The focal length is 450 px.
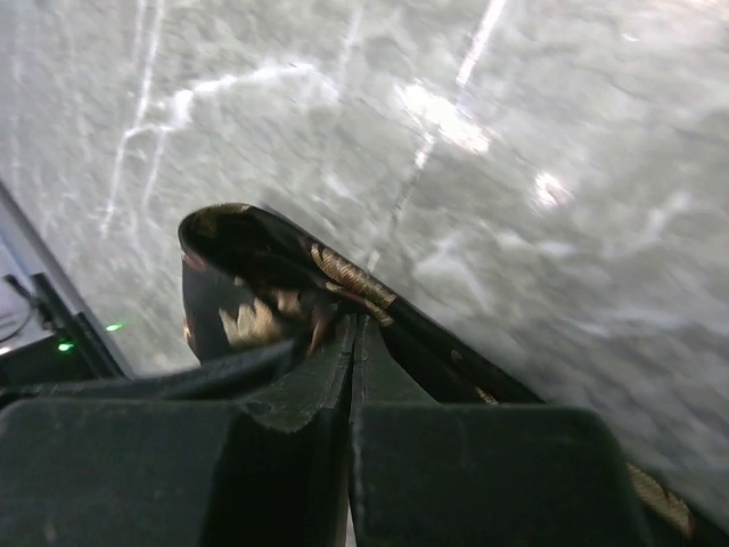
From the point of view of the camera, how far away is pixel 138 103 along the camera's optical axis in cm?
21.2

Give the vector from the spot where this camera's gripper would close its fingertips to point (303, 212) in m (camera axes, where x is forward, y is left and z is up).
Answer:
(0.010, 0.019, 0.039)

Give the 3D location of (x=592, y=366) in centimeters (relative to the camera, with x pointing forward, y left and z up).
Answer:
(10.7, -5.3, -2.3)

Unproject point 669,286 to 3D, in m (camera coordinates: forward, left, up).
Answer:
(0.091, -0.061, -0.003)

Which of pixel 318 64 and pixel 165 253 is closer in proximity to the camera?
pixel 318 64

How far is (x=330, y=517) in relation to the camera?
0.238ft

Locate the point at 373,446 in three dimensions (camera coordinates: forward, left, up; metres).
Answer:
(0.032, 0.000, -0.012)

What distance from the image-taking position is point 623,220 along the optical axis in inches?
3.64

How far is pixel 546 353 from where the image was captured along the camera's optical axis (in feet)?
0.376

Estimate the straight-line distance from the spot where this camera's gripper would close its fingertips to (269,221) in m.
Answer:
0.050

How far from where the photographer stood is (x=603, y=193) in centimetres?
9.3

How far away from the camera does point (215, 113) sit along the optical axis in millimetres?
174

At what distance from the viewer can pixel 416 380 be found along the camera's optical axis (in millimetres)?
139

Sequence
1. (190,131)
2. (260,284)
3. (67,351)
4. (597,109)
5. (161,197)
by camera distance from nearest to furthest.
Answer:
(597,109) < (260,284) < (190,131) < (161,197) < (67,351)

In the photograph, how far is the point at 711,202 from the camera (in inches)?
3.23

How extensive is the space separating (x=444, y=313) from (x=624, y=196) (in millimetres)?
58

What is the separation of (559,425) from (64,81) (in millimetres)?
327

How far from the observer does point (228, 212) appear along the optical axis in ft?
0.527

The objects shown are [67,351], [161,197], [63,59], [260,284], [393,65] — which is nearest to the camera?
[393,65]

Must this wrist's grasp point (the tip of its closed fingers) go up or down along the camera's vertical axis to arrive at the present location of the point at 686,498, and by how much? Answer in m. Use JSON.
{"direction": "down", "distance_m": 0.035}

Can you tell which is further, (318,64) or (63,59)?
(63,59)

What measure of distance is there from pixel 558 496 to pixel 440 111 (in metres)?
0.099

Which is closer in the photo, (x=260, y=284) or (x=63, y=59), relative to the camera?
(x=260, y=284)

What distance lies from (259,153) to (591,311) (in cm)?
12.3

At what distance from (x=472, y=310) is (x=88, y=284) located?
1.202 ft

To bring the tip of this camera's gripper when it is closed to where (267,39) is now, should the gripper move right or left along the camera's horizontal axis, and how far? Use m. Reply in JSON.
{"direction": "left", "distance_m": 0.029}
